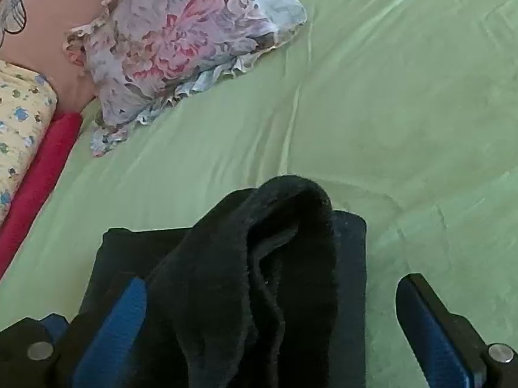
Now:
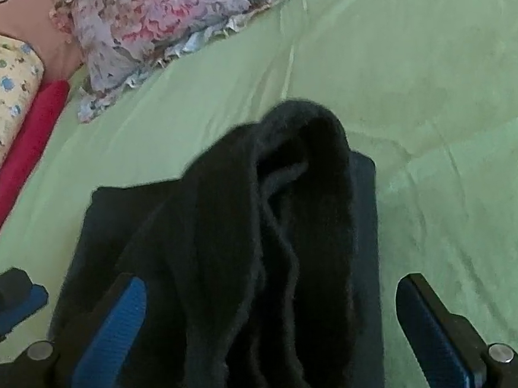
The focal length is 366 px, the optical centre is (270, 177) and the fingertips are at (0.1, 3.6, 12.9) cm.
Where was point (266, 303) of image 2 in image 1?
[254, 357]
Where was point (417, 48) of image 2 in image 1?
[413, 97]
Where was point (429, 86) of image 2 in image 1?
[422, 138]
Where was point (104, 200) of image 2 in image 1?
[114, 244]
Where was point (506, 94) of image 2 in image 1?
[496, 147]
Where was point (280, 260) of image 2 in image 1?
[269, 319]
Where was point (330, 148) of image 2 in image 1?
[316, 219]
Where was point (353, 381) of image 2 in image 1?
out of view
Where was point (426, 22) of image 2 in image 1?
[424, 69]
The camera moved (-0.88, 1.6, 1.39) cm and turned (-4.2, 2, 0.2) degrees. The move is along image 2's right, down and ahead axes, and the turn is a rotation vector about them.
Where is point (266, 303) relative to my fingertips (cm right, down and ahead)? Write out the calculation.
Same point in image 1: (254, 357)
Lens distortion: noticeable, but triangulation still works here
With the camera's turn undone = (254, 357) rotated by (4.2, -2, -0.2) degrees = (242, 325)
Parallax in x = 242 - 266 = -24 px
Pixels from centre = 242 - 270 = -28 px
Depth = (focal length * move right - pixels from centre * move ahead) / parallax = (366 * (-0.88) - (-28) * 1.39) / (-24) = (-322.08 - (-38.92)) / (-24) = -283.16 / (-24) = 11.8 cm
Right of the camera ≈ -0.1 cm
Down from the camera ≈ 4.3 cm
Offset = (right, down, depth) - fingertips = (-0.1, 4.3, 11.8) - (0.1, 3.6, 12.9) = (-0.2, 0.7, -1.1) cm
Between the fingers? yes
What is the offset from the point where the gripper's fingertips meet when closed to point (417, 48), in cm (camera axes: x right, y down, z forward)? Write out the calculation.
Same point in image 1: (413, 97)
Lens distortion: too large to triangulate
Depth by eye ≈ 24.9 cm
Right of the camera ≈ 11.1 cm
Down from the camera ≈ -9.8 cm
Offset = (right, down, depth) - fingertips = (11.1, -9.8, 24.9) - (0.1, 3.6, 12.9) = (11.0, -13.4, 12.0) cm
Between the fingers? no
